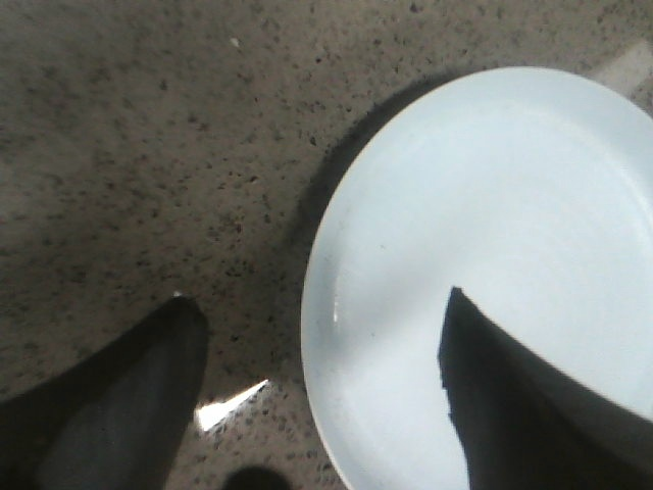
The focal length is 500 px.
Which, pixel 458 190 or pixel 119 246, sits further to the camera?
pixel 458 190

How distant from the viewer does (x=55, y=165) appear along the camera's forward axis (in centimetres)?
16.4

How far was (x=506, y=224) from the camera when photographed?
209mm

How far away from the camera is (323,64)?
19.1 centimetres

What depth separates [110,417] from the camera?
0.077 m

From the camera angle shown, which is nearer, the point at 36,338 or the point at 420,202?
the point at 36,338

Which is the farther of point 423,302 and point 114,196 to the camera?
point 423,302

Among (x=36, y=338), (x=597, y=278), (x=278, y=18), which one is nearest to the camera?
(x=36, y=338)

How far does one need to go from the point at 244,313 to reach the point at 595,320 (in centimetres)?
15.2

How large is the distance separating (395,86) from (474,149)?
4.1 cm

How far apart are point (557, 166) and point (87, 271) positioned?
0.620 ft

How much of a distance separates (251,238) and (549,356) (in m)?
0.134

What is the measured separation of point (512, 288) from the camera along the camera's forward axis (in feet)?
0.683

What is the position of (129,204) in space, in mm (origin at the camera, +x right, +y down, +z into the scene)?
(-67, -6, 169)

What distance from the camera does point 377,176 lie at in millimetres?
185

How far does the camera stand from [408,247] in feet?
0.641

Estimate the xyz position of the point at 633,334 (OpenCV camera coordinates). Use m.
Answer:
(0.135, 0.049, 0.223)

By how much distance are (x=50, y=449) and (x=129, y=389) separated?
1.9 centimetres

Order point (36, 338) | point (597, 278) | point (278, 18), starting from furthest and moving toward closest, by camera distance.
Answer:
1. point (597, 278)
2. point (278, 18)
3. point (36, 338)

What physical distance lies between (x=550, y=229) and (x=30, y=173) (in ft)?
0.652

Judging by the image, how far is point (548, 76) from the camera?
19.4 centimetres

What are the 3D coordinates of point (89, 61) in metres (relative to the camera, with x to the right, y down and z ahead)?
(-0.079, -0.053, 0.168)

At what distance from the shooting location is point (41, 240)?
16.1cm
